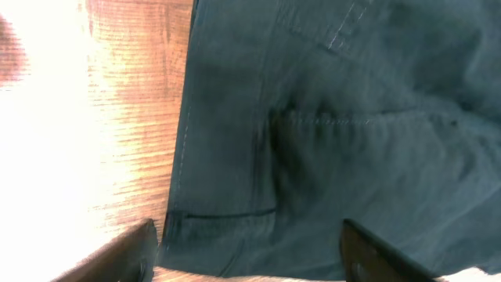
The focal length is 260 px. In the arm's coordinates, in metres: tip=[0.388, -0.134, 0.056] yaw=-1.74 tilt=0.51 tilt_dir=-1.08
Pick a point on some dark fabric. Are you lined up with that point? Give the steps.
Dark fabric: pixel (340, 122)
Spot straight below the gripper: (205, 181)
Gap right in the image: about 0.105 m
Gap up in the image: about 0.034 m
Image right, in the arm's axes = (cos(yaw), sin(yaw)) = (cos(-1.74), sin(-1.74)) = (-0.168, -0.986)
Image up, in the arm's axes = (-sin(yaw), cos(yaw)) = (0.986, -0.168)
Move = gap right * image right + gap up * image up = 0.105 * (-0.168, -0.986) + 0.034 * (0.986, -0.168) = (0.016, -0.109) m
Goal = tip + move = (0.388, -0.134) + (0.016, -0.109) = (0.404, -0.243) m
Distance to move = sqrt(0.016^2 + (-0.109)^2) = 0.110 m
Lined up (within 0.02 m)? 0.110 >= 0.02, so no
